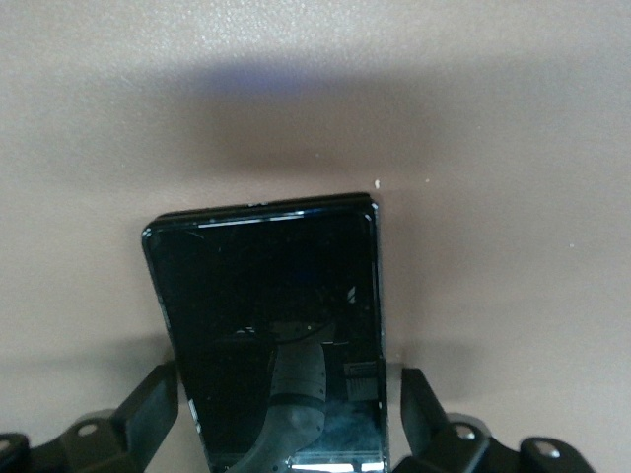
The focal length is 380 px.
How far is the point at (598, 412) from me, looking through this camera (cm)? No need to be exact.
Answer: 16 cm.
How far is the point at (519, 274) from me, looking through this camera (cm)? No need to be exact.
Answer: 13 cm.
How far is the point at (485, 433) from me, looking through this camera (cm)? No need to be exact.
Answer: 10 cm.
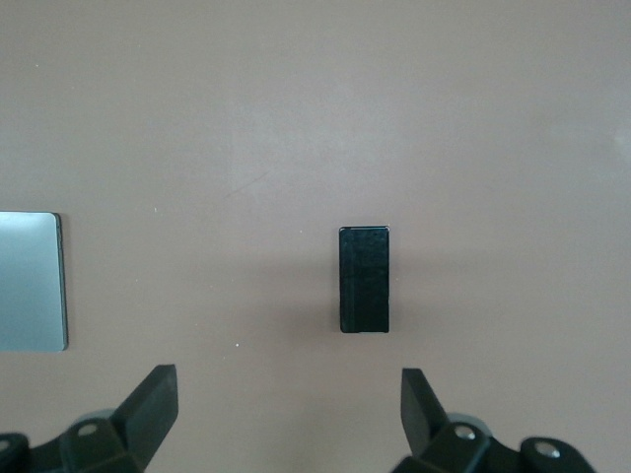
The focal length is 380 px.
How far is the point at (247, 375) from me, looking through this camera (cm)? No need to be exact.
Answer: 58 cm.
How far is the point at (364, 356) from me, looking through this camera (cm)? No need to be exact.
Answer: 57 cm.
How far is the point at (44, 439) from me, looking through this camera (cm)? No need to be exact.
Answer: 60 cm.
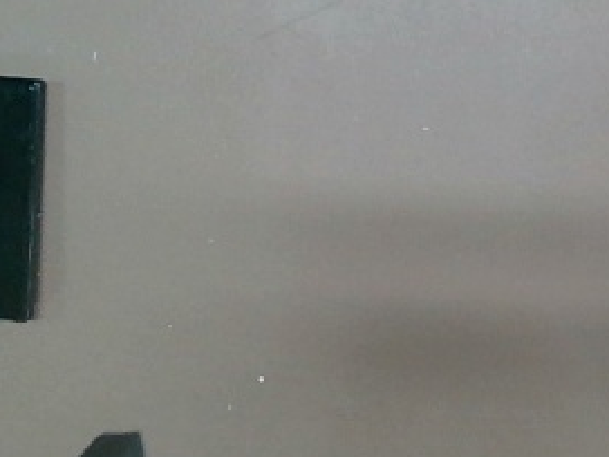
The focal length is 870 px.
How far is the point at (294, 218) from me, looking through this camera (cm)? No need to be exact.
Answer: 57 cm.
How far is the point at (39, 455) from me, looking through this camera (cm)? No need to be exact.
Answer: 63 cm.
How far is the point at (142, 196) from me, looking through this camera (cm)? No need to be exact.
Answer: 59 cm.
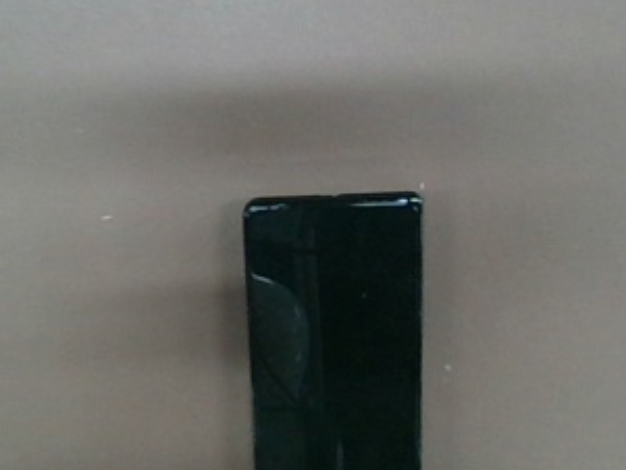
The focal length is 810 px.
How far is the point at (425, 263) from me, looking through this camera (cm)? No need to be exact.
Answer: 34 cm.
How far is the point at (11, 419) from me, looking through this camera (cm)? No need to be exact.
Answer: 34 cm.
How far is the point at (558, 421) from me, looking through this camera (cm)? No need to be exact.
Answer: 36 cm.
